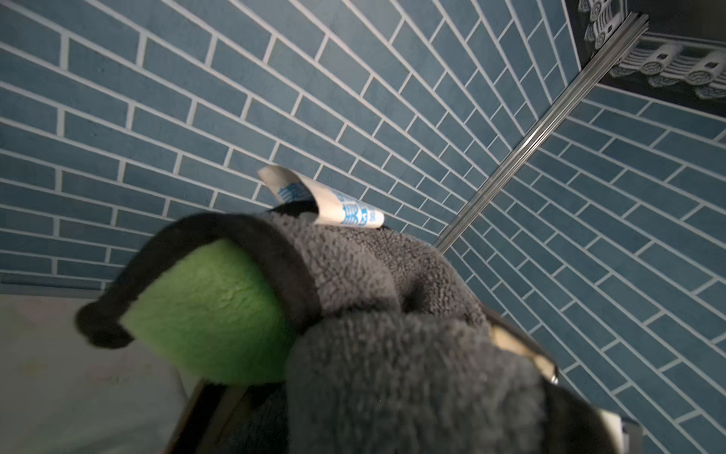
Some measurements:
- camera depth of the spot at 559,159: 25 inches
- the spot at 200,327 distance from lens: 3 inches
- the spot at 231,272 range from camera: 3 inches
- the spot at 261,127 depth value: 16 inches
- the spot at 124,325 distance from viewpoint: 3 inches
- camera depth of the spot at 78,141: 13 inches
